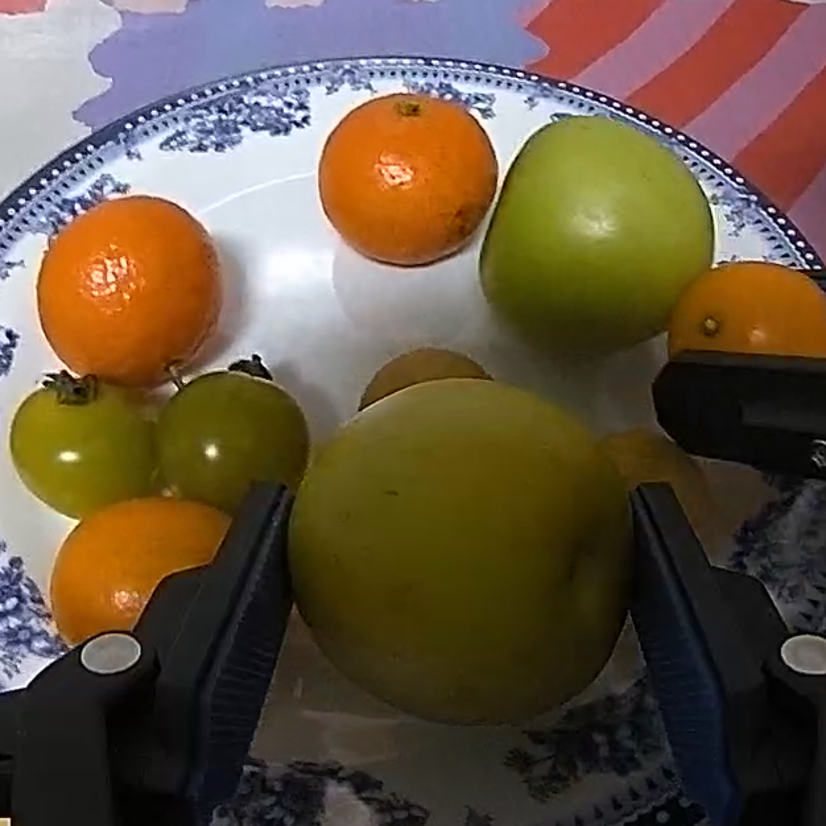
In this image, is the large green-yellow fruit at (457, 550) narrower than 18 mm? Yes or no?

no

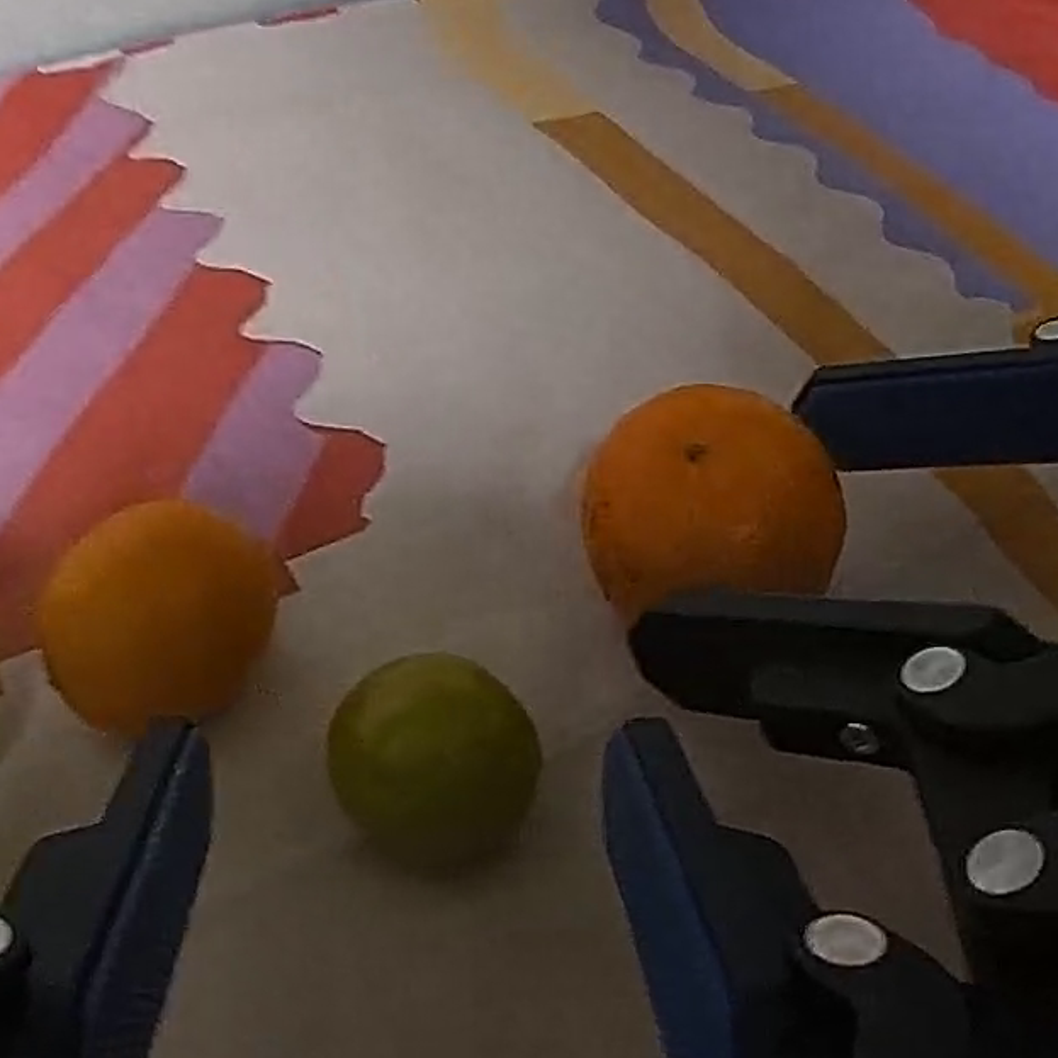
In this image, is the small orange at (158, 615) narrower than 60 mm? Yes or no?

yes

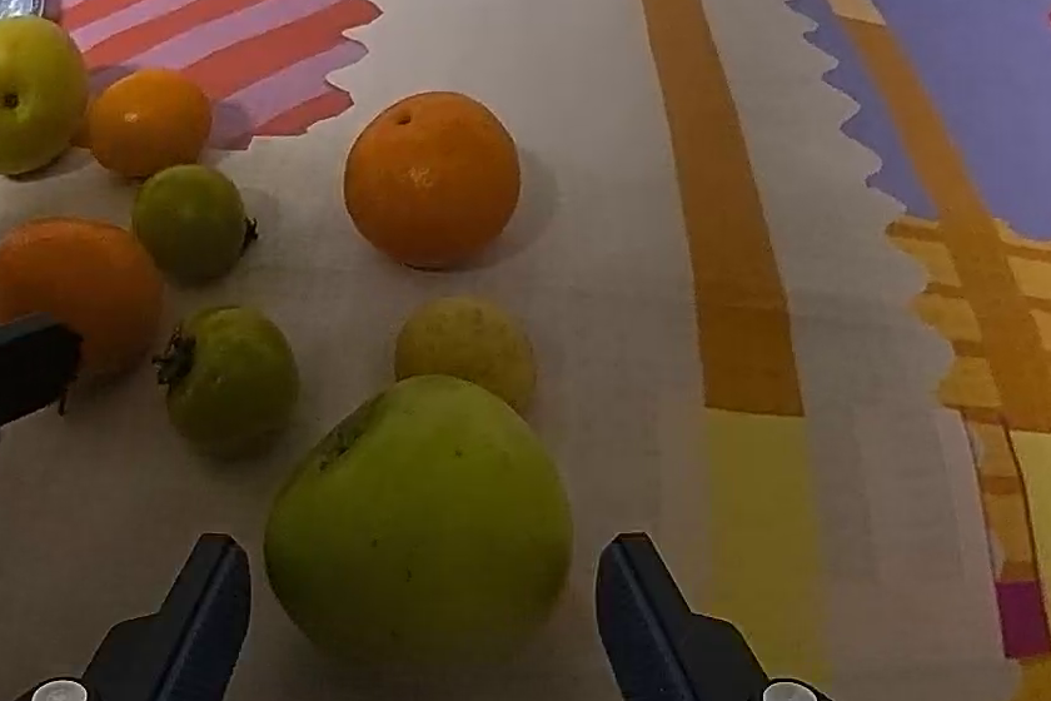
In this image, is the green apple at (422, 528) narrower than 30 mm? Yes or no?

no

